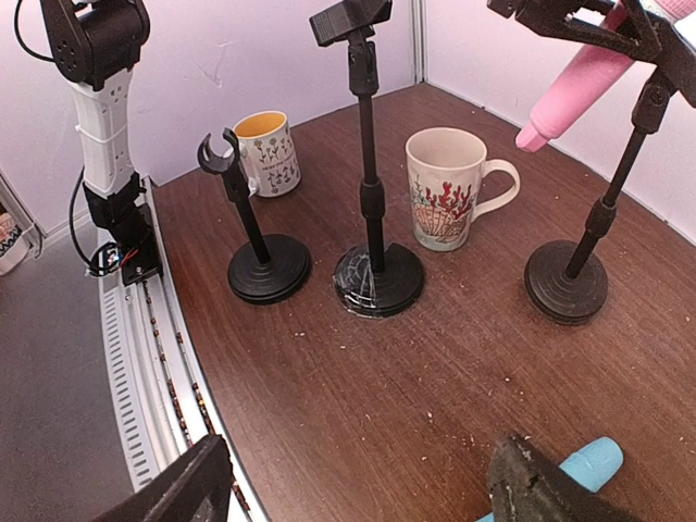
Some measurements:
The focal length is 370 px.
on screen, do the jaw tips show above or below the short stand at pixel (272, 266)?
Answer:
In the picture, the jaw tips are below the short stand at pixel (272, 266).
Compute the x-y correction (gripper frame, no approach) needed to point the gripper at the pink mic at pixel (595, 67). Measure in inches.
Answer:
To line the gripper up with the pink mic at pixel (595, 67) in its own frame, it should move 6.3 in right and 5.1 in up.
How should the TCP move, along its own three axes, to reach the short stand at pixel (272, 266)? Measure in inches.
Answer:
The TCP reaches the short stand at pixel (272, 266) after a tool-frame translation of 4.2 in left, 4.3 in down and 14.1 in forward.
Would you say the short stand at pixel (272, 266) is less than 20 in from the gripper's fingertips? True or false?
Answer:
true
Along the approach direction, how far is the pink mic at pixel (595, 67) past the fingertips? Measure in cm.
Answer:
The pink mic at pixel (595, 67) lies ahead of the gripper tips, along the gripper axis, by 16.2 cm.
